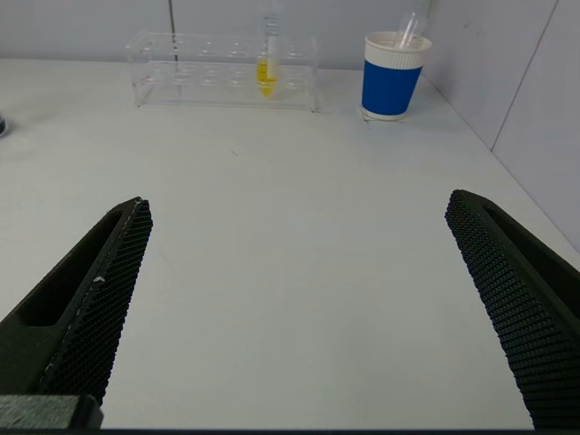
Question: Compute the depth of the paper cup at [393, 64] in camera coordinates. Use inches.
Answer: 17.7 inches

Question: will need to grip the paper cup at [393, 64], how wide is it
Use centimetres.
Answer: 6.5 centimetres

